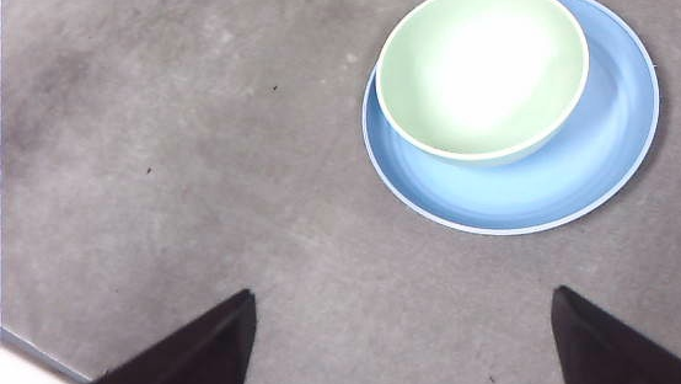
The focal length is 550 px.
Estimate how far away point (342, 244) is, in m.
0.39
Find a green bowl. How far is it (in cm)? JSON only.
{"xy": [482, 69], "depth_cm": 42.3}
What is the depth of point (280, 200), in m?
0.41
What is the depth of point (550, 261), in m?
0.35
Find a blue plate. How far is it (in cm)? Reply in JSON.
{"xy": [609, 156], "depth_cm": 36.8}
